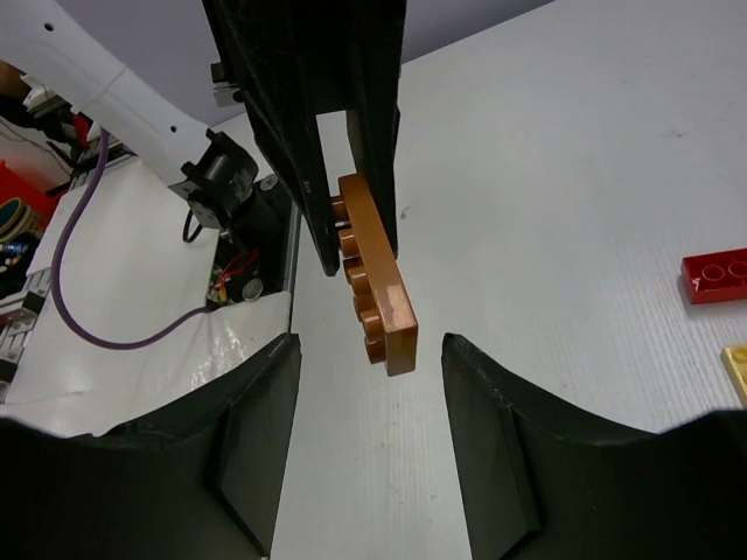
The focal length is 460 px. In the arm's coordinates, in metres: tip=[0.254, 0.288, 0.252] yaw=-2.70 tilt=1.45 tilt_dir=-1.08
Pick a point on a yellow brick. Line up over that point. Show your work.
Yellow brick: pixel (735, 355)
Where the gripper would land: (369, 342)
Gap right in the picture ≈ 0.168 m
Gap up in the picture ≈ 0.062 m (as if seen from straight overhead; perspective puts the point's pixel below the landing spot)
Picture right, in the arm's axes = (cos(yaw), sin(yaw)) = (cos(-2.70), sin(-2.70)) = (-0.904, -0.427)
Picture up, in the arm's axes = (-sin(yaw), cos(yaw)) = (0.427, -0.904)
Move = gap right × picture right + gap up × picture up = 0.168 × (-0.904, -0.427) + 0.062 × (0.427, -0.904) = (-0.125, -0.128) m
Goal = tip + move = (0.254, 0.288) + (-0.125, -0.128) = (0.129, 0.160) m
Distance to move = √((-0.125)² + (-0.128)²) = 0.179 m
Lined up before the move (within 0.02 m)? 0.179 ≥ 0.02, so no
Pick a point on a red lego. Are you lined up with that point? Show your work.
Red lego: pixel (714, 277)
Where the gripper would land: (369, 342)
Gap right in the picture ≈ 0.176 m
Gap up in the picture ≈ 0.122 m
Picture right, in the arm's axes = (cos(yaw), sin(yaw)) = (cos(-2.70), sin(-2.70)) = (-0.904, -0.427)
Picture up, in the arm's axes = (-sin(yaw), cos(yaw)) = (0.427, -0.904)
Move = gap right × picture right + gap up × picture up = 0.176 × (-0.904, -0.427) + 0.122 × (0.427, -0.904) = (-0.107, -0.185) m
Goal = tip + move = (0.254, 0.288) + (-0.107, -0.185) = (0.147, 0.103) m
Distance to move = √((-0.107)² + (-0.185)²) = 0.214 m
Lined up (within 0.02 m)? 0.214 ≥ 0.02, so no
